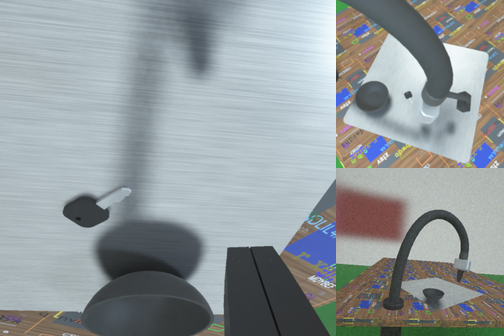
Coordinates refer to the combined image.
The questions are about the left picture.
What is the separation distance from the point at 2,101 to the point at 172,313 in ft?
0.805

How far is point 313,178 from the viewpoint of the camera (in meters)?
0.184

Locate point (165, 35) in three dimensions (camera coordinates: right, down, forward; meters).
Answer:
(-0.001, -0.054, 0.122)

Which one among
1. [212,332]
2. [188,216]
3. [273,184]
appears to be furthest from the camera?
[212,332]

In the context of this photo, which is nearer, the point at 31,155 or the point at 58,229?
the point at 31,155

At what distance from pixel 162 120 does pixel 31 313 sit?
28.5 cm

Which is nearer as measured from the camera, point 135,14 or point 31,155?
point 135,14

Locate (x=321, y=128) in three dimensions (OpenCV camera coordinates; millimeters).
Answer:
(81, -21, 157)

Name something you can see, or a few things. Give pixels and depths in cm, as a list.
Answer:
- bowl (147, 308): 29.7 cm
- key (93, 209): 19.5 cm

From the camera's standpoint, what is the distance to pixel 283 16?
0.118 meters

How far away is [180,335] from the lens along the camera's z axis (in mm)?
286

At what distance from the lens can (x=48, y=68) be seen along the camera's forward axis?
0.131 meters

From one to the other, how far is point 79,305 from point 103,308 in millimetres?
49

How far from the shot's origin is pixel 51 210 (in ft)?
0.653

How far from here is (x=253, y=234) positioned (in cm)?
22.5

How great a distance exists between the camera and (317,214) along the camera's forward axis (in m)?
0.210

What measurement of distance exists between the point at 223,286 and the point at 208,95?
0.686 ft

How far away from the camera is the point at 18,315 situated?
323 mm
